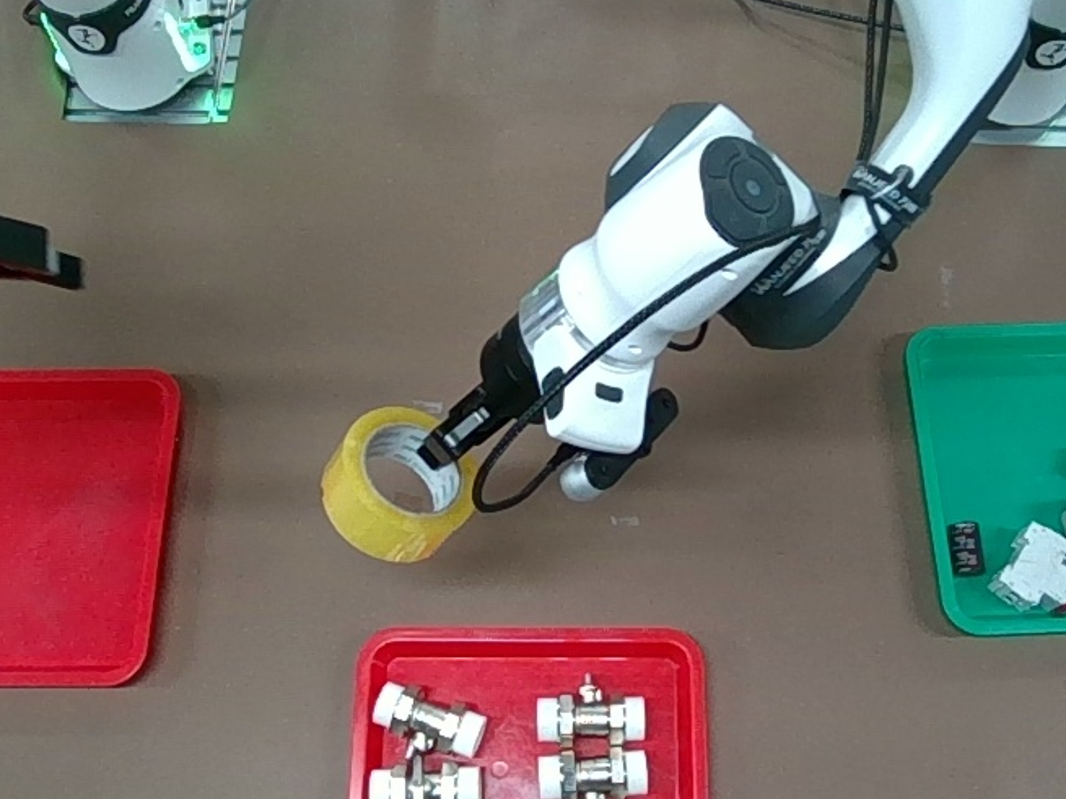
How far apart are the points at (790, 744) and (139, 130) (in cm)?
101.7
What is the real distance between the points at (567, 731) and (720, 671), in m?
0.168
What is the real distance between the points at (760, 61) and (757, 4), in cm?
8.5
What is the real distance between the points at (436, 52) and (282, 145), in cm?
21.8
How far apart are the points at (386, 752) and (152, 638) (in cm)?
26.2
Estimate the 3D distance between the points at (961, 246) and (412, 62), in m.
0.683
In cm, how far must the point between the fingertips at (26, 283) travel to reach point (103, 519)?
43.3
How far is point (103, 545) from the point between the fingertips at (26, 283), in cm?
43.6
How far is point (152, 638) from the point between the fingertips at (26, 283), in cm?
44.1
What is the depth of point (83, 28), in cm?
115.8
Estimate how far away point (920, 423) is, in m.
1.121
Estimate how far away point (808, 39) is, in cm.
130.4
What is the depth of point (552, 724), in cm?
99.2
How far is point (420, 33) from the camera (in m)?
1.300
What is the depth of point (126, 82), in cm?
123.6
